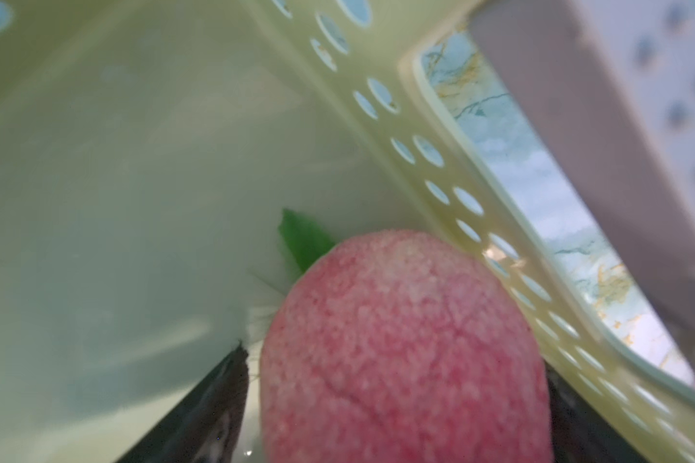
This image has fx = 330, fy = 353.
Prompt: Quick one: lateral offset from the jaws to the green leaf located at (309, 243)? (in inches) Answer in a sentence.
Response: The lateral move that lines the hand up with the green leaf located at (309, 243) is 0.8 inches left.

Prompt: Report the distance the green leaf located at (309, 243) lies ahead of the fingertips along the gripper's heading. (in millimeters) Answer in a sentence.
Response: Measured along the approach axis, the fingertips are short of the green leaf located at (309, 243) by 21 millimeters.

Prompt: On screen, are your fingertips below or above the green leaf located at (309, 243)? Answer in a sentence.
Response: The fingertips appear below the green leaf located at (309, 243) in the 2D image.

